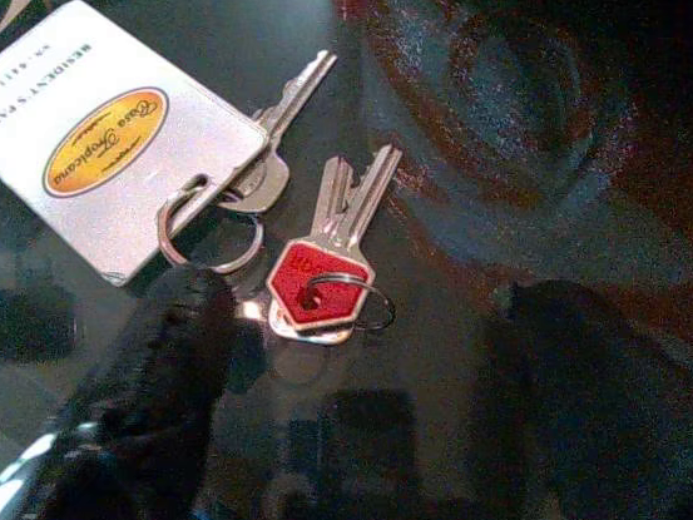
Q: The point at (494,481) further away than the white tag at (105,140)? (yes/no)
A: no
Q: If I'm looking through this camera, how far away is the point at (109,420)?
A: 2.4 in
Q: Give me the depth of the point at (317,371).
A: 4.8 in
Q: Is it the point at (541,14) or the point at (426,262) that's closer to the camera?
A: the point at (426,262)
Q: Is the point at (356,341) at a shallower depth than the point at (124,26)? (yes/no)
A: yes
